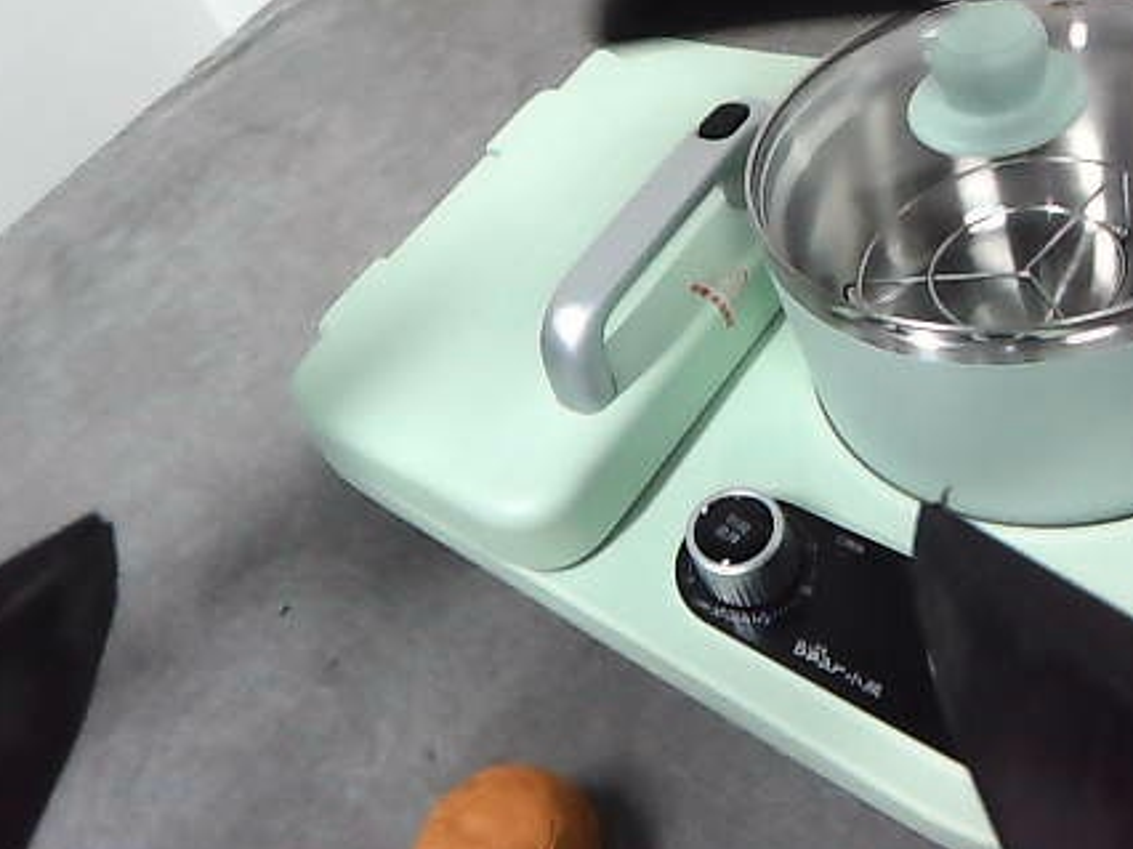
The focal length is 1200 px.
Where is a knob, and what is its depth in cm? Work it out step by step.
Position in the image: (743, 544)
Edge pixels: (716, 495), (770, 604)
Span in pixels = sqrt((770 - 716)^2 + (604 - 495)^2) = 122 px
True span ≈ 3.8 cm
Depth = focal length * true span / span in pixels = 1200 * 3.8 / 122 = 37.4 cm
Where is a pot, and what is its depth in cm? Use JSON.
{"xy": [1043, 219], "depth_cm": 40.8}
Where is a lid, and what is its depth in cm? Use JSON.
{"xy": [1105, 211], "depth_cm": 39.4}
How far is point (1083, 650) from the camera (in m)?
0.091
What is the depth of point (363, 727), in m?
0.483
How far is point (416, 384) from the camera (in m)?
0.483
